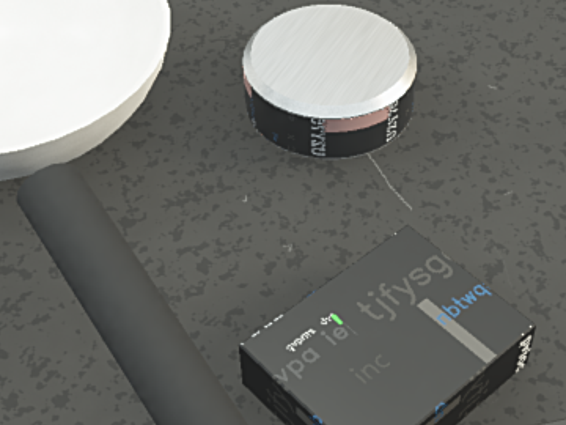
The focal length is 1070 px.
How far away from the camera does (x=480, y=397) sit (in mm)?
417

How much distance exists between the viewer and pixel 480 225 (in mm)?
487

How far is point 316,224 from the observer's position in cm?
49.1

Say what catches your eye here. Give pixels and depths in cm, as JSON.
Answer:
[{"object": "can", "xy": [329, 81], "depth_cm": 50.5}, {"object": "box", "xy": [385, 359], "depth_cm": 40.5}]

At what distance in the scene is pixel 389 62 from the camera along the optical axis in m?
0.513

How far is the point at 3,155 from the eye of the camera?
1.496 feet

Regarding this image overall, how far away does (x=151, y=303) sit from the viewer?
1.049 ft
